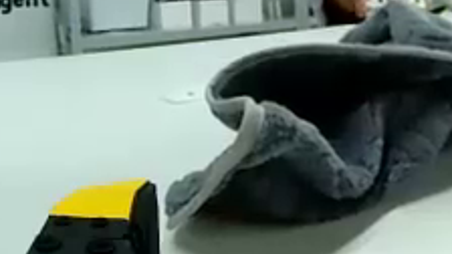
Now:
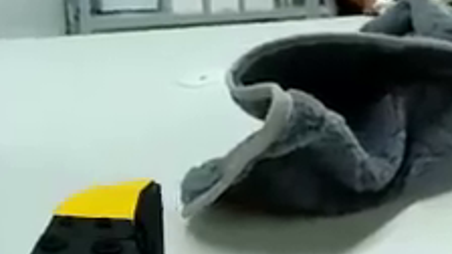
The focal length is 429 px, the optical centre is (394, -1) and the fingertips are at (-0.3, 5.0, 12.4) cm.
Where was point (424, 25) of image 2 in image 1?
[401, 32]
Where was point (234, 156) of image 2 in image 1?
[213, 168]
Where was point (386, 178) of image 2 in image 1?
[365, 185]
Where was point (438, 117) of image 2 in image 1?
[414, 123]
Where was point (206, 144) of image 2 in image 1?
[188, 158]
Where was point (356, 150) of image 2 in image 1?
[331, 158]
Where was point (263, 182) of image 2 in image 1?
[240, 192]
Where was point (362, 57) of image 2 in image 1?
[339, 67]
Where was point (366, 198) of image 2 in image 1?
[345, 205]
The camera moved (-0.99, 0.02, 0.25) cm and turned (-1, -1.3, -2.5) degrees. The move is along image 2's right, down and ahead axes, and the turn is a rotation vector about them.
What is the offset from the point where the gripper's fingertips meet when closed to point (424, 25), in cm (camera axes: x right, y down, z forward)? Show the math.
In image 1: (401, 32)
Lens distortion: small
Without the rotation = (401, 32) rotated by (1, 1.3, 2.5) degrees = (409, 25)
Shift in x = 409 - 424 = -15 px
Pixels from centre = 409 - 394 = 15 px
Depth = (focal length · move right - pixels from centre · move ahead) / shift = (429 · (-0.99) - 15 · 0.25) / (-15) = (-424.71 - 3.75) / (-15) = -428.46 / (-15) = 28.6 cm
Right of the camera = (x - centre x) · depth / focal length = (424 - 394) · 28.6 / 429 = 2.0 cm
Down from the camera = (y - centre y) · depth / focal length = (25 - (-1)) · 28.6 / 429 = 1.7 cm
From the fingertips = (right, down, depth) - fingertips = (2.0, 1.7, 28.6) - (-0.3, 5.0, 12.4) = (2.3, -3.3, 16.2) cm
Between the fingers? no
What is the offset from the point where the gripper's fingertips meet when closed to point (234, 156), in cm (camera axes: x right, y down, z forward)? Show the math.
In image 1: (213, 168)
Lens distortion: too large to triangulate
Depth ≈ 15.4 cm
Right of the camera ≈ -6.4 cm
Down from the camera ≈ 6.2 cm
From the fingertips = (right, down, depth) - fingertips = (-6.4, 6.2, 15.4) - (-0.3, 5.0, 12.4) = (-6.1, 1.2, 3.0) cm
Between the fingers? no
